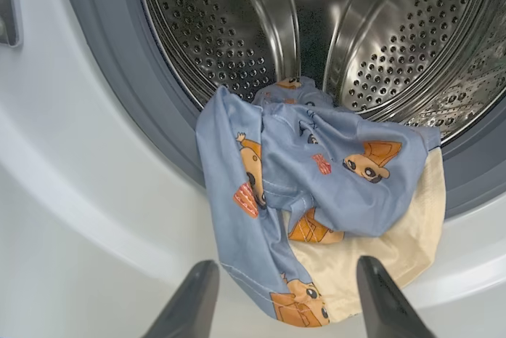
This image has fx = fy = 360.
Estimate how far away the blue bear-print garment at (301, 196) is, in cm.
22.7
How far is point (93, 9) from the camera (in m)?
0.172
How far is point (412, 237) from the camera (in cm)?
24.4
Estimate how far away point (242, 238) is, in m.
0.205
